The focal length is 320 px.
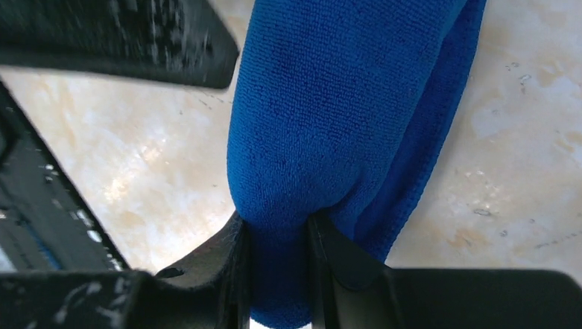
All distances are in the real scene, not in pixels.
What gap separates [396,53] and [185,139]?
13.8 cm

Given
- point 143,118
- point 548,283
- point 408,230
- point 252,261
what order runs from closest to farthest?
point 548,283, point 252,261, point 408,230, point 143,118

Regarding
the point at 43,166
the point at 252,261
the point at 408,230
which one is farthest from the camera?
the point at 43,166

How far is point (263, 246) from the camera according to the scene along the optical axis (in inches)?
4.58

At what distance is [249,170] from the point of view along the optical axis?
112mm

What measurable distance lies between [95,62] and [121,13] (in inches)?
0.43

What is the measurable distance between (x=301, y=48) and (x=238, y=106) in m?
0.028

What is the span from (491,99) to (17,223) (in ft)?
1.153

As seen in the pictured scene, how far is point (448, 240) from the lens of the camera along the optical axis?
151 millimetres

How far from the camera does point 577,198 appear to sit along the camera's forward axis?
0.422ft

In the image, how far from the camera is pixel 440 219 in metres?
0.151

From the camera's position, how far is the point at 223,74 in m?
0.077

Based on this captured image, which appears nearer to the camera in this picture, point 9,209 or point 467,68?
point 467,68

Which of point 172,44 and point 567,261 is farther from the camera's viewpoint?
point 567,261

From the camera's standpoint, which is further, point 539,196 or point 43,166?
point 43,166

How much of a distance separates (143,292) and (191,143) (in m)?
0.166

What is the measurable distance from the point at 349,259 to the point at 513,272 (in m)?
0.051

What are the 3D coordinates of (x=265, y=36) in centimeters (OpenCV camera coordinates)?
(-0.8, -3.9, 9.9)

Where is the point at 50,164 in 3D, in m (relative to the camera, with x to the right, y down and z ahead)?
(-0.187, 0.000, 0.249)

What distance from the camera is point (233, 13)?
16.7 centimetres

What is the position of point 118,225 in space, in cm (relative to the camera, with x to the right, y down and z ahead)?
(-12.7, 4.5, 23.6)

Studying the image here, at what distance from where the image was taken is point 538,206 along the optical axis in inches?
5.29

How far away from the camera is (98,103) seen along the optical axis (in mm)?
218
